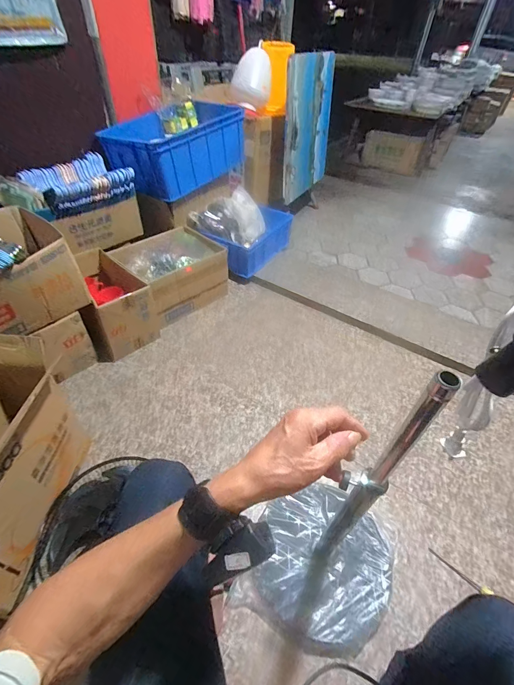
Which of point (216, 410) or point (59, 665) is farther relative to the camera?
point (216, 410)

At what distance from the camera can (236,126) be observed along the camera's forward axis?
147.4 centimetres

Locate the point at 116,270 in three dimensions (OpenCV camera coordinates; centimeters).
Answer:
(-59.3, -30.5, 136.0)

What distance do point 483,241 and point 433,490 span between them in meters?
1.80

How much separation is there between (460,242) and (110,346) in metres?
2.22

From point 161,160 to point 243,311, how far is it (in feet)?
2.26

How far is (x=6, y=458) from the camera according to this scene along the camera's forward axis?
63.6 centimetres

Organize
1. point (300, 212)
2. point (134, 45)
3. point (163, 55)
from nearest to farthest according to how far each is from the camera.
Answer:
point (134, 45) < point (163, 55) < point (300, 212)

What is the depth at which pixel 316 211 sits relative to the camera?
7.078 feet

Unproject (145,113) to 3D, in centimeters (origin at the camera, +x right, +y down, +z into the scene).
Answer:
(-50.2, -103.5, 145.1)

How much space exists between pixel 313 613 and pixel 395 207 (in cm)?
253.7

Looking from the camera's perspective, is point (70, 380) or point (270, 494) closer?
point (270, 494)

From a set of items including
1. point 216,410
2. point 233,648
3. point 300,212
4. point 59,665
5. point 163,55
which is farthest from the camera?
point 300,212

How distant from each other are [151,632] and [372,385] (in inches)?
39.79

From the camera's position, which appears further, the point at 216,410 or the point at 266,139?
the point at 266,139

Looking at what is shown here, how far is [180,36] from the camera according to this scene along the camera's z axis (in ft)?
5.42

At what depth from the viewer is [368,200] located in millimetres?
2439

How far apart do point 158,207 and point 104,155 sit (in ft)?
1.02

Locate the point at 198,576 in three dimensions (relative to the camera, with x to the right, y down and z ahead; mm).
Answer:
(-78, 313, 429)

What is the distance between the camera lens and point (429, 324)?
1.34 meters

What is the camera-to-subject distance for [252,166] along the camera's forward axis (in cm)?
173.8

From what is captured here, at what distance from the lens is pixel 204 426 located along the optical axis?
1047 millimetres

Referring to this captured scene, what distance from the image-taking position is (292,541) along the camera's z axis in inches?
31.04
